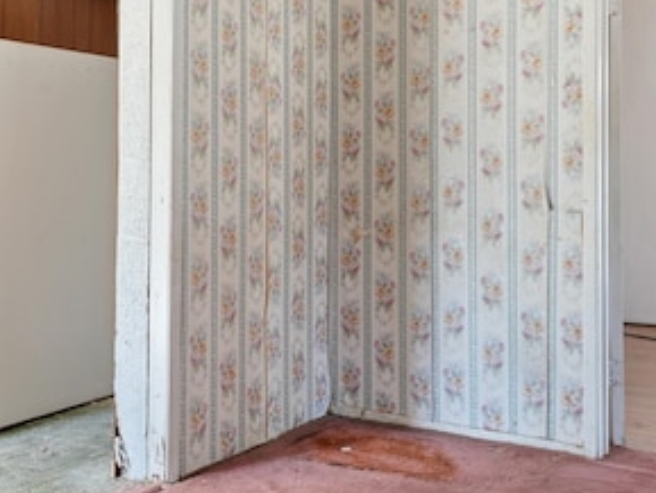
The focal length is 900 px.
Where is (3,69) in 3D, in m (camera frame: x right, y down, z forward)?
(-1.33, -0.73, 3.71)

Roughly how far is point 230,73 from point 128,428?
4.31 ft

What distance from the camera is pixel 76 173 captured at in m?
4.10

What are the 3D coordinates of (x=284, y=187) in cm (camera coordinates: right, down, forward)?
(-17, -24, 367)

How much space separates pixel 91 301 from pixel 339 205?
125cm

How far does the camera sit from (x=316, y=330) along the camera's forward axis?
3.90 m

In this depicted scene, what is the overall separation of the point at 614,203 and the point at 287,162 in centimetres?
130

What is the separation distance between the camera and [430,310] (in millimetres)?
3733

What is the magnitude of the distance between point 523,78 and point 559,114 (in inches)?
8.1

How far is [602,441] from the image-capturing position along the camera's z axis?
340 centimetres

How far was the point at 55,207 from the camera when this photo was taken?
402 cm

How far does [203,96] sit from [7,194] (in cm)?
110

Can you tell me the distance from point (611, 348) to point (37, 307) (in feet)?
7.81

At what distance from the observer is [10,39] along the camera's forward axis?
376 cm

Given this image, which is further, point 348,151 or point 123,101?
point 348,151

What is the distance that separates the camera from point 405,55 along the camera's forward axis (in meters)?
3.69

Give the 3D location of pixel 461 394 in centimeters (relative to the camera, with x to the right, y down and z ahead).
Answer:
(54, 59, 370)

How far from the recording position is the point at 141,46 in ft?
10.1

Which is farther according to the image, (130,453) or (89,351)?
(89,351)

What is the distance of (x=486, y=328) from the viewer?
3603mm

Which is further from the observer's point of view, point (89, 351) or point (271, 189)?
point (89, 351)
